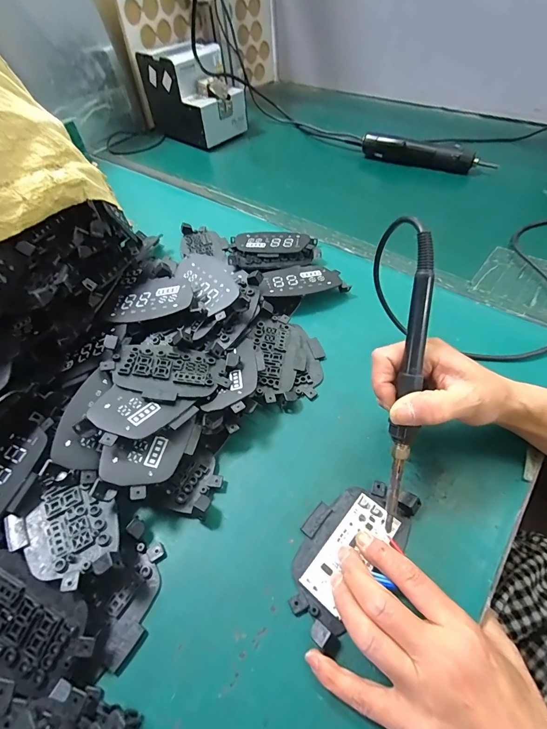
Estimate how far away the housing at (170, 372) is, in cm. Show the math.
Opposite edges: (111, 371), (228, 379)
True span parallel to the image plane ≈ 10.8 cm
Span in the image = sqrt((228 - 111)^2 + (379 - 371)^2) = 117 px
Focal length ≈ 350 px
Depth = focal length * true span / span in the image = 350 * 10.8 / 117 = 32.3 cm
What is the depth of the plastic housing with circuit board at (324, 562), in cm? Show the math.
Opposite edges: (414, 494), (316, 646)
True span parallel to the image plane ≈ 13.7 cm
Span in the image = sqrt((414 - 316)^2 + (646 - 494)^2) = 181 px
Depth = focal length * true span / span in the image = 350 * 13.7 / 181 = 26.5 cm
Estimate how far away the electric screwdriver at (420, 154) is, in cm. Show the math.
Opposite edges: (361, 144), (495, 168)
True span parallel to the image plane ≈ 24.7 cm
Span in the image = sqrt((495 - 361)^2 + (168 - 144)^2) = 136 px
Depth = focal length * true span / span in the image = 350 * 24.7 / 136 = 63.6 cm
